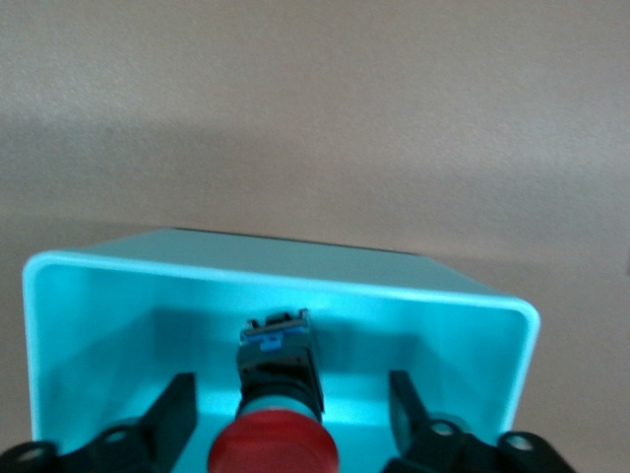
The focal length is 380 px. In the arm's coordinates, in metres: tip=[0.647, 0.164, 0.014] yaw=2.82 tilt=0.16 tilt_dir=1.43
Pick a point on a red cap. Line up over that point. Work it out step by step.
Red cap: at (279, 440)
Spot straight below the gripper: (295, 354)
Gap right in the picture ≈ -0.003 m
Gap up in the picture ≈ 0.020 m (measured parallel to the ground, though from here the point appears below the landing spot)
Picture right, in the arm's axes = (cos(yaw), sin(yaw)) = (cos(2.82), sin(2.82)) = (-0.949, 0.316)
Picture up, in the arm's axes = (-sin(yaw), cos(yaw)) = (-0.316, -0.949)
Move = gap right · picture right + gap up · picture up = -0.003 · (-0.949, 0.316) + 0.020 · (-0.316, -0.949) = (-0.003, -0.020) m
Target = tip + move = (0.647, 0.164) + (-0.003, -0.020) = (0.644, 0.144) m
Distance to move = √((-0.003)² + (-0.020)²) = 0.02022 m
Already lined up (within 0.02 m)? 0.02022 ≥ 0.02, so no
